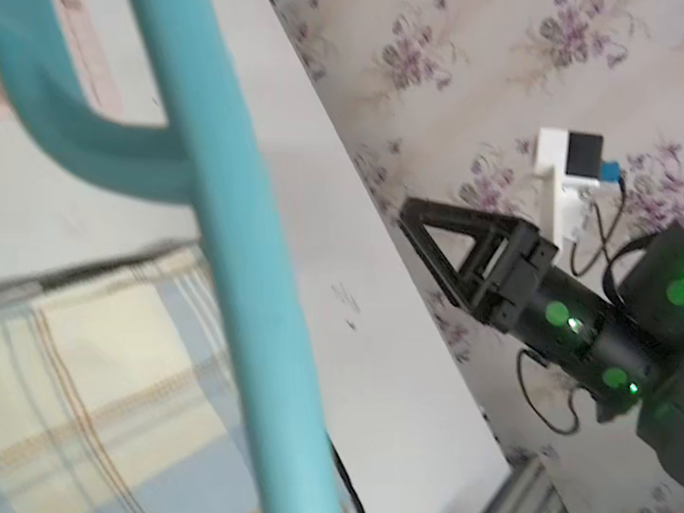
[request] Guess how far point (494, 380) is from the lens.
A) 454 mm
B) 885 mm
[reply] B)
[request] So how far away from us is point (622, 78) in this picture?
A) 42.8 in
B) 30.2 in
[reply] B)
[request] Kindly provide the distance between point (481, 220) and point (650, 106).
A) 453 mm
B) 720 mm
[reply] A)
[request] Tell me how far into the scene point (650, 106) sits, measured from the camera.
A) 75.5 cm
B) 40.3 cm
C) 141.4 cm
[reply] A)
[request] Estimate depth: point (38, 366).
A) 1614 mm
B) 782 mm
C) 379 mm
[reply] C)
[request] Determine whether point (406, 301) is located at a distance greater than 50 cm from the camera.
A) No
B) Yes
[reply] B)
